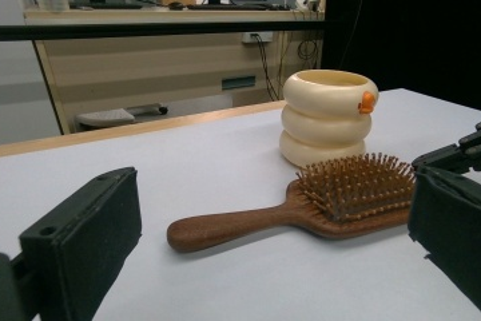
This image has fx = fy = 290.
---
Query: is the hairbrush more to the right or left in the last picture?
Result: right
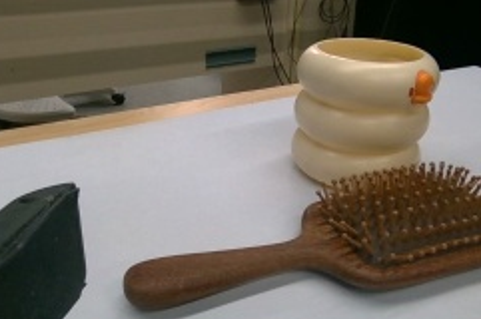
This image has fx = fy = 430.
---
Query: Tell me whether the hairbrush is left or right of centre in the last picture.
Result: right
